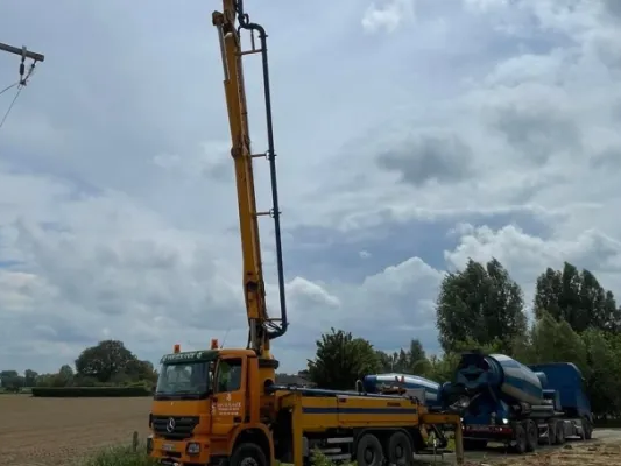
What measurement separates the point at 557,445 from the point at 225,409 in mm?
17524

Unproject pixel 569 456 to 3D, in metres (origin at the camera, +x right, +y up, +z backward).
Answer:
(8.09, -6.98, -21.58)

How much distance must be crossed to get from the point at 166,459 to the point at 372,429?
219 inches

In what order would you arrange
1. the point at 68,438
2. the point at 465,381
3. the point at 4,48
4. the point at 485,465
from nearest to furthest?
1. the point at 4,48
2. the point at 485,465
3. the point at 465,381
4. the point at 68,438

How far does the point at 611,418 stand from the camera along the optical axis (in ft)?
155

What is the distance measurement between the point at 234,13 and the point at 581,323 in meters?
57.8

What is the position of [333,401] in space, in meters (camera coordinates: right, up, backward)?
(0.56, -4.05, -16.41)

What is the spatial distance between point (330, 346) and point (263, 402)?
59.2 ft

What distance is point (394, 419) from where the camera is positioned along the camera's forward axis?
60.2 ft

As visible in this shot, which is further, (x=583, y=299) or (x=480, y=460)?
(x=583, y=299)

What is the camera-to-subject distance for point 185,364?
49.4ft

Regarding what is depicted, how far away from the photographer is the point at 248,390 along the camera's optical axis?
1470 cm

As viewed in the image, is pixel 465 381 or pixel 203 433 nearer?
pixel 203 433

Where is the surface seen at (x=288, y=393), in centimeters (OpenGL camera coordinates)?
(-51, -366, -1556)

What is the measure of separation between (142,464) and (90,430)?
25.5m

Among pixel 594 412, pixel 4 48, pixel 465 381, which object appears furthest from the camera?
pixel 594 412

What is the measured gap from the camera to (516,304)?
206ft

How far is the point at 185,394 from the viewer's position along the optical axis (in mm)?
14629

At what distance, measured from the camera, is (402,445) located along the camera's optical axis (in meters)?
18.5

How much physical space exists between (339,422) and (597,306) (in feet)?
190

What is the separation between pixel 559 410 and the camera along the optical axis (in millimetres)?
29127

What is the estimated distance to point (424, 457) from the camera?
2187 centimetres

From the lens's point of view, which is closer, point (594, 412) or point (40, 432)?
point (40, 432)
